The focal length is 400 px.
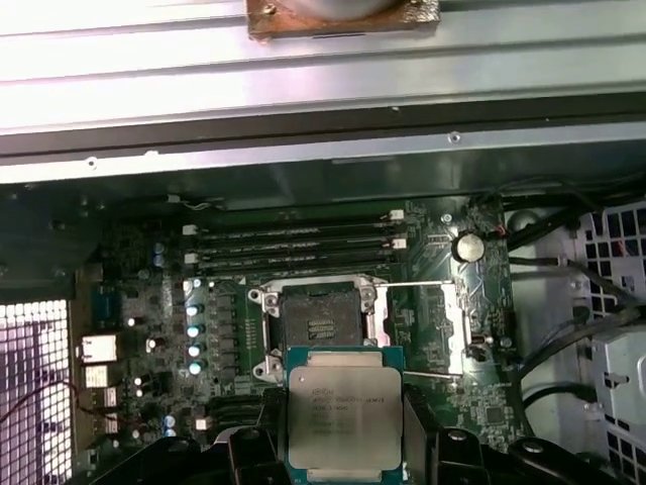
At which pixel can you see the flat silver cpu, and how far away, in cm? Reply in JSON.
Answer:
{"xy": [343, 398], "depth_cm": 15.0}

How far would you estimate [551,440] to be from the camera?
0.30 meters

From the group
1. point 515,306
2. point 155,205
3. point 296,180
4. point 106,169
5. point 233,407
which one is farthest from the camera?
point 515,306

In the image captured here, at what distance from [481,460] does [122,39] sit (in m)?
0.38

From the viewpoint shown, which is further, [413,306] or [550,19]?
[550,19]

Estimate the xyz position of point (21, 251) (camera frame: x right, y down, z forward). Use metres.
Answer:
(-0.147, 0.002, 0.194)

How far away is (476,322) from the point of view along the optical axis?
29.4 cm

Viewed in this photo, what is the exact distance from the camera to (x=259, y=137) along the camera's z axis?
0.494ft

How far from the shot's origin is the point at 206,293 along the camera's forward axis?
0.29 metres

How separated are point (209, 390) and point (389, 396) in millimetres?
183

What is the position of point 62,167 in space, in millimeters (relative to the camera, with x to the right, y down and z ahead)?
(-97, -30, 149)

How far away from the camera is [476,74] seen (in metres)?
0.33

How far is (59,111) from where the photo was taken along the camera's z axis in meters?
0.32

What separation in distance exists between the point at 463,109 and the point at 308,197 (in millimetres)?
142

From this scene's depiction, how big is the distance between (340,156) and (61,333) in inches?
8.71

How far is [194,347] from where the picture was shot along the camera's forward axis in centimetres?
28.4

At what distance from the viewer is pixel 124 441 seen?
11.13 inches
